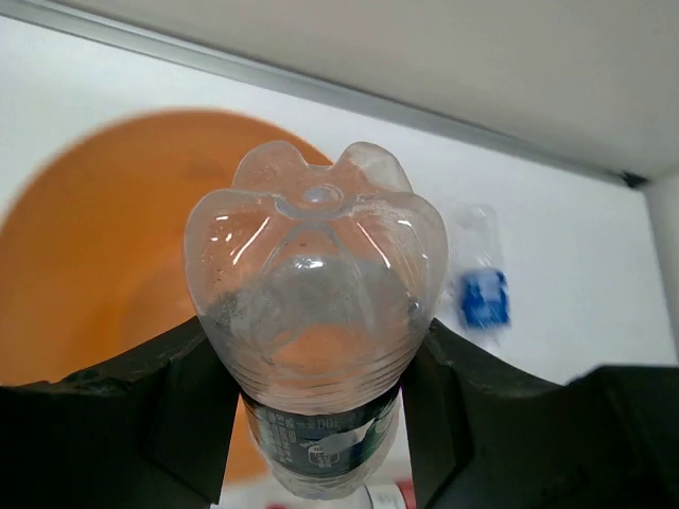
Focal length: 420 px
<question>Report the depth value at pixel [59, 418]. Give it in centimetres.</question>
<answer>5.0 centimetres</answer>
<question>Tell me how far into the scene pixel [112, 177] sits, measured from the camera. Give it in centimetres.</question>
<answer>27.9 centimetres</answer>
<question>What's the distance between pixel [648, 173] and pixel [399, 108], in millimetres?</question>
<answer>489 millimetres</answer>
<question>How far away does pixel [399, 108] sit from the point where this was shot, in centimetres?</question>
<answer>65.4 centimetres</answer>
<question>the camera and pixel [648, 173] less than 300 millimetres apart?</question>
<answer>no</answer>
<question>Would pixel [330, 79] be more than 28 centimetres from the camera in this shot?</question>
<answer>yes</answer>
